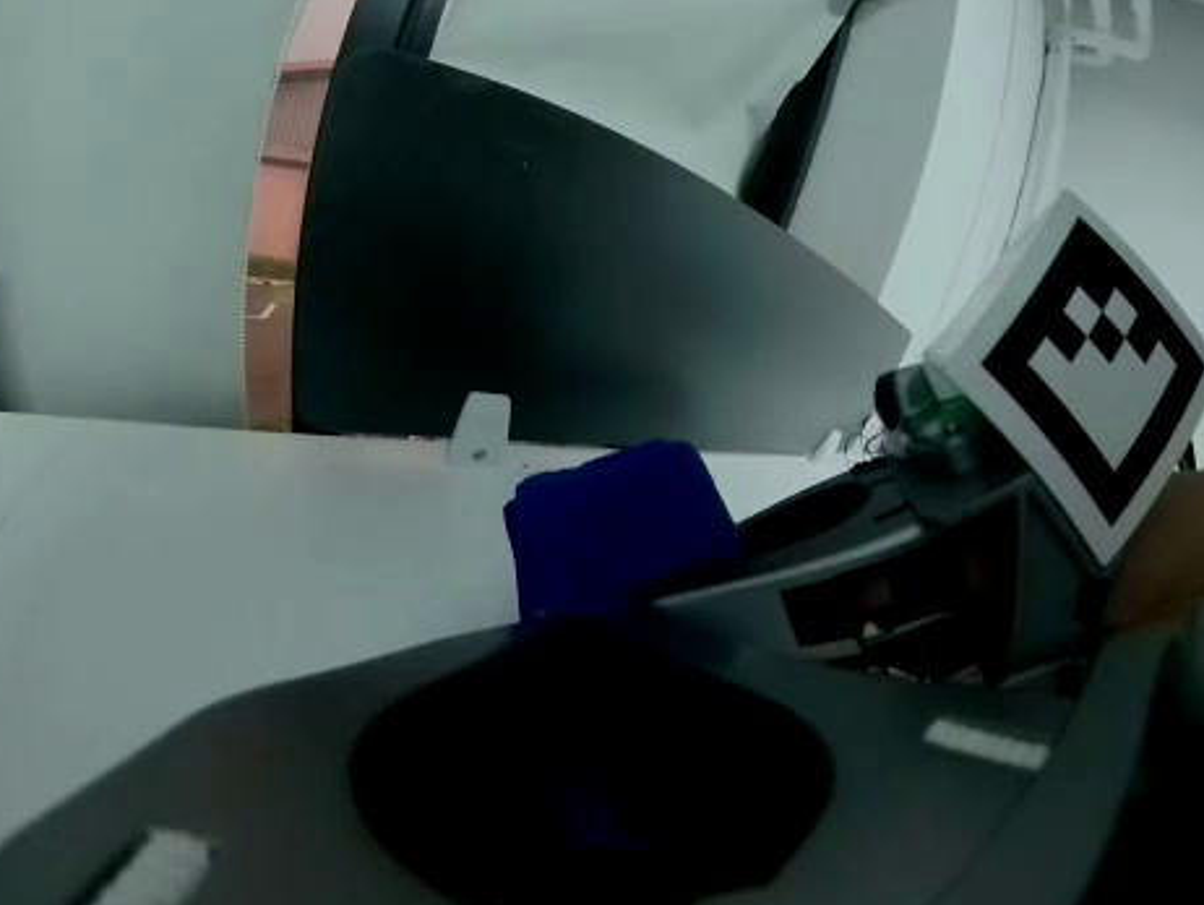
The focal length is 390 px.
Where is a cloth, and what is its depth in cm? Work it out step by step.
Location: (621, 522)
Edges: (515, 563), (722, 502)
Apparent span = sqrt((722 - 515)^2 + (563 - 502)^2) = 216 px
Physical span: about 8.3 cm
Distance from the camera = focal length * physical span / apparent span = 390 * 8.3 / 216 = 15.0 cm
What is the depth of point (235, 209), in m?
0.27
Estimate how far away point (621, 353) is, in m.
0.32
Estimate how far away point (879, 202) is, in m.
0.55
